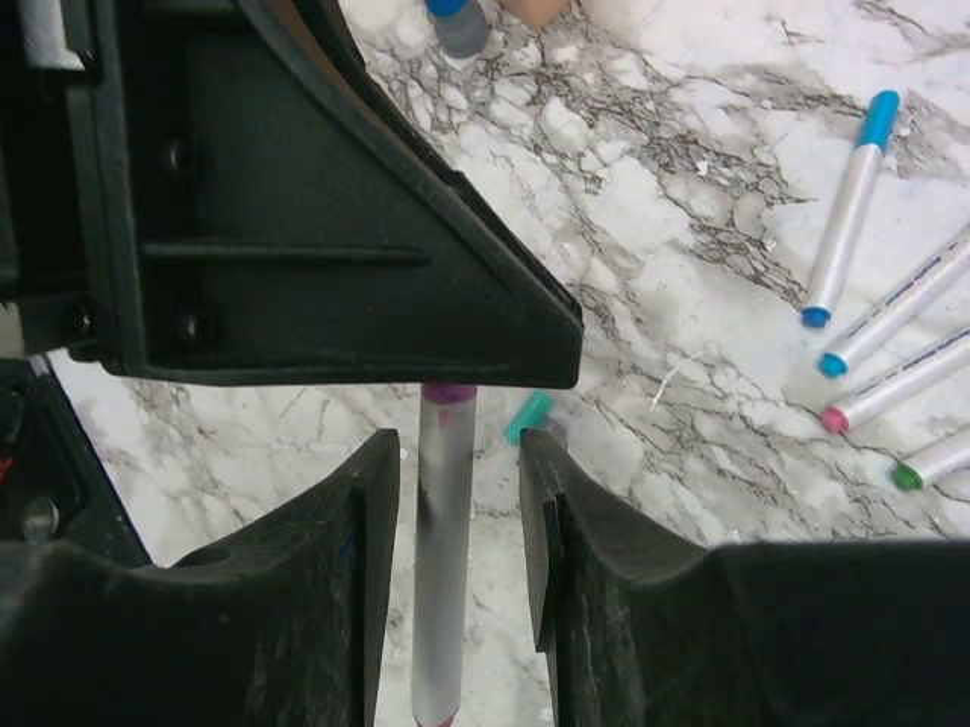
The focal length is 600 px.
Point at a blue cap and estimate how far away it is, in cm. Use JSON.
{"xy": [876, 127], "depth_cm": 28.7}
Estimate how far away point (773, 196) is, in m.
0.304
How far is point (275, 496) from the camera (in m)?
0.354
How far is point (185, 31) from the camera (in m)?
0.102
